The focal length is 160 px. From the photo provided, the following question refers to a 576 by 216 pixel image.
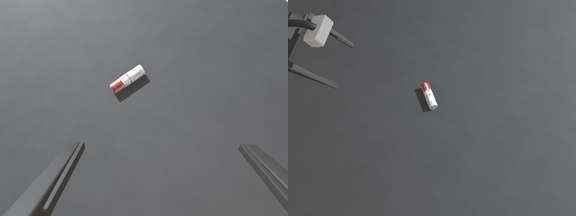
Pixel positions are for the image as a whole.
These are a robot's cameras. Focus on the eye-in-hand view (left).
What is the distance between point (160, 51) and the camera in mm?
336

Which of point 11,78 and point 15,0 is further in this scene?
point 15,0

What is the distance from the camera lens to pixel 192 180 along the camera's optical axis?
23.0cm

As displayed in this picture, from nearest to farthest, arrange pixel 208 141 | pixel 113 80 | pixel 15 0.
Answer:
pixel 208 141, pixel 113 80, pixel 15 0

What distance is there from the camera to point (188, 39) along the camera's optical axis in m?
0.34

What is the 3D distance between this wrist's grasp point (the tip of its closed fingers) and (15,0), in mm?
714

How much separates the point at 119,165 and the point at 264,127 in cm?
22.9

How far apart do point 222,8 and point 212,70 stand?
0.17 metres

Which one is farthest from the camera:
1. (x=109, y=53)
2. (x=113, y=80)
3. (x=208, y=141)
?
(x=109, y=53)

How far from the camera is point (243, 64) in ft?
0.96

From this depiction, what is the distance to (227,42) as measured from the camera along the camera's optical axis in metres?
0.32

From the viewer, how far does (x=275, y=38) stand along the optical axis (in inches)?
11.92

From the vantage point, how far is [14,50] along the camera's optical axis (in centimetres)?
42.0

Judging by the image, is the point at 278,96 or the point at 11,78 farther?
the point at 11,78

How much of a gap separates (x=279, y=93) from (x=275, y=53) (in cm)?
8.5

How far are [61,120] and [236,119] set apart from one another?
0.31m

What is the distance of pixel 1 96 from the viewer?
14.21 inches

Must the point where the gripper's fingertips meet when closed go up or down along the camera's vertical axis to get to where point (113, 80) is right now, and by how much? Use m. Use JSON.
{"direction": "up", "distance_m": 0.078}

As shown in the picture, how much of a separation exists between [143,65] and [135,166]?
195 mm

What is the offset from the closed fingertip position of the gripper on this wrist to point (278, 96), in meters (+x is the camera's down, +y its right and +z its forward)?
(-0.040, 0.206, 0.166)

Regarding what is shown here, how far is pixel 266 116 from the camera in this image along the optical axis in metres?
0.25

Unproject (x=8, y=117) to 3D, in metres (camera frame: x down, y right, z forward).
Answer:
(0.020, -0.281, 0.332)

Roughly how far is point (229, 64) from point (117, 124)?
0.23 meters

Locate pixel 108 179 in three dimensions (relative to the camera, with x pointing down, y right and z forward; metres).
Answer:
(0.111, -0.056, 0.250)

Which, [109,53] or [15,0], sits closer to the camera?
[109,53]

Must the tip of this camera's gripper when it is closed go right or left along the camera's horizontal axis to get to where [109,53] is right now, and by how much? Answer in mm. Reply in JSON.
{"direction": "left", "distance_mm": 87}

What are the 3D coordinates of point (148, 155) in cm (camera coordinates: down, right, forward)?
(7.6, 0.7, 25.4)
